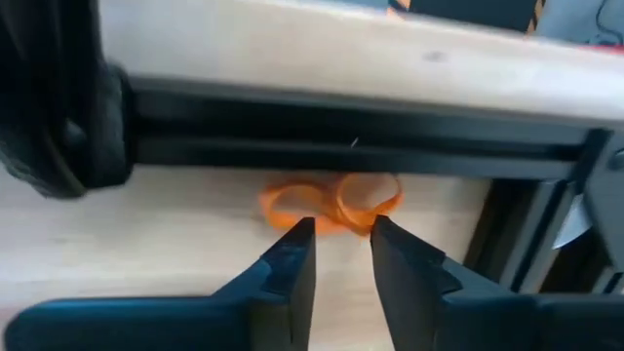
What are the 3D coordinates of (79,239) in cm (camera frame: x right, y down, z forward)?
(-7.9, 2.1, 10.4)

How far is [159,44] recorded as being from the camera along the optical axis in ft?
0.273

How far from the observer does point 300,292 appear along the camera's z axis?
6.4 centimetres

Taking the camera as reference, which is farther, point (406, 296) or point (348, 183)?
point (348, 183)

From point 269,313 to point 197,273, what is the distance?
9.1cm

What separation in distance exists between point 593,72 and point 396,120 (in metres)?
0.084

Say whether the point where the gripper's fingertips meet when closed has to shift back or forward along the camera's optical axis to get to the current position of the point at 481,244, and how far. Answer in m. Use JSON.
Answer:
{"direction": "forward", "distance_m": 0.026}

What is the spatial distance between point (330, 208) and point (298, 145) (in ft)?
0.113

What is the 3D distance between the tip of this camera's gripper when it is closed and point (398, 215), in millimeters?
27

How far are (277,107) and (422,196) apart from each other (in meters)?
0.072

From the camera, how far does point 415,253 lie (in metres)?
0.075

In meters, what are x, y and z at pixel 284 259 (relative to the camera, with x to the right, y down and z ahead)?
(-0.008, 0.019, 0.071)

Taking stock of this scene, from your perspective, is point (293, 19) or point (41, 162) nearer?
point (41, 162)

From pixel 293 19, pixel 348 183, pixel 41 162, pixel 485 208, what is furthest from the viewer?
pixel 485 208

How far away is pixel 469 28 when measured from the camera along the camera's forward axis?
3.96 inches

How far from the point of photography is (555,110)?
11.7 centimetres

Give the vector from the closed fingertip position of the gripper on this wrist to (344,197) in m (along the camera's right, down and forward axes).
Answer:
(-0.001, -0.010, 0.005)

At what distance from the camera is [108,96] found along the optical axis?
0.066 m

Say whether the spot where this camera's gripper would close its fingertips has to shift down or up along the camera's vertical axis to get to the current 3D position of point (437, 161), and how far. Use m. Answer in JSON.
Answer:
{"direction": "up", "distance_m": 0.023}

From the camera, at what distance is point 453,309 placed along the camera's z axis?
0.054 meters

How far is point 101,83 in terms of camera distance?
6.5cm

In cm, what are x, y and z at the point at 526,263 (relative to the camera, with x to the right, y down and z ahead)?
(8.5, 3.6, 12.9)

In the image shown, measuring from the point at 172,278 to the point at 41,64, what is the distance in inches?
3.24

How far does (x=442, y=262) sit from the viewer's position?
0.070 meters

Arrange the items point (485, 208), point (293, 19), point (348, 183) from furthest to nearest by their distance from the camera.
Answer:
point (485, 208)
point (348, 183)
point (293, 19)

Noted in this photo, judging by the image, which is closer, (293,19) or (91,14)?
(91,14)

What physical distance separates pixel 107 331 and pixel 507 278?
140mm
